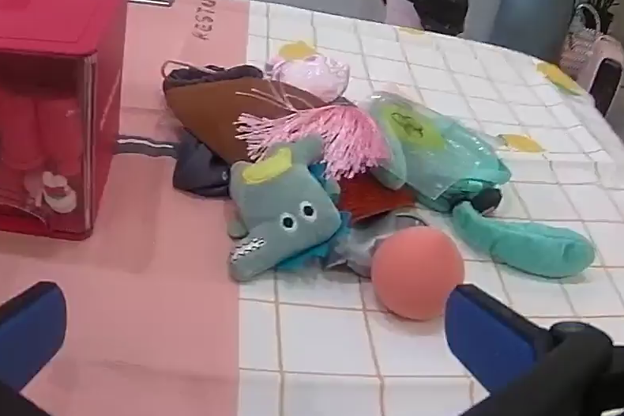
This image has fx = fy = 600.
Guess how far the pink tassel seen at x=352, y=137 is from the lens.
Around 38.2 cm.
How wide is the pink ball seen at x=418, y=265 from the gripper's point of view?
Around 5.1 cm.
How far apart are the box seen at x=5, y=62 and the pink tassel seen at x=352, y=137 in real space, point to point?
Around 21.8 cm.
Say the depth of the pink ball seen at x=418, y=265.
Around 30.5 cm.
